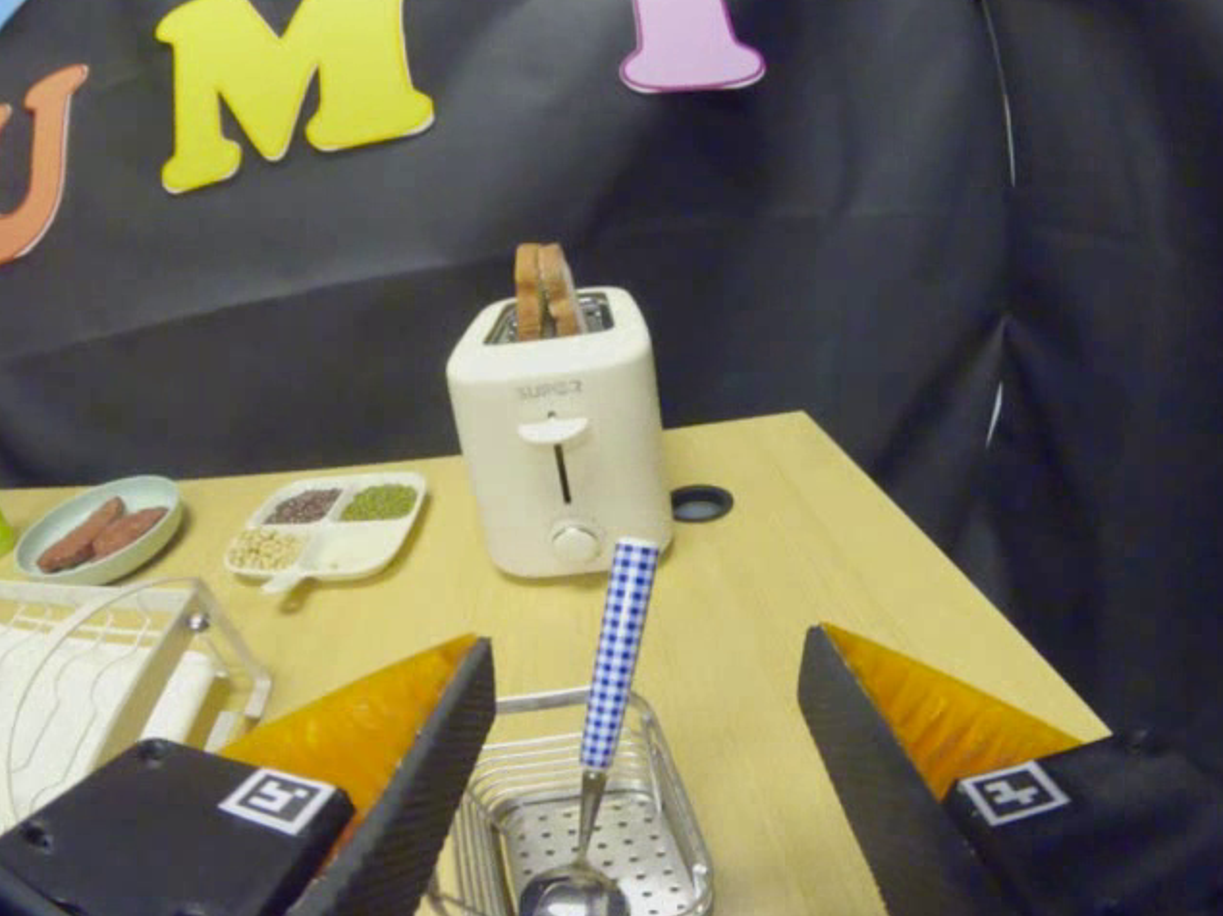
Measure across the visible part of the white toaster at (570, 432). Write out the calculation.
Actual size ≈ 11.6 cm
Edges: (461, 449), (661, 419)
Apparent size = √((661 − 461)² + (449 − 419)²) = 202 px
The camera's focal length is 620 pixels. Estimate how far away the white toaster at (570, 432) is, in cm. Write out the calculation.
Depth = focal length × actual size / apparent size = 620 × 11.6 / 202 = 35.6 cm
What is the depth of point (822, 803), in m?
0.206
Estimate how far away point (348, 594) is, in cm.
38.0
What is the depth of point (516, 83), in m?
0.563
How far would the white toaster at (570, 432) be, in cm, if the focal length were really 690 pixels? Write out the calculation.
Depth = focal length × actual size / apparent size = 690 × 11.6 / 202 = 39.6 cm
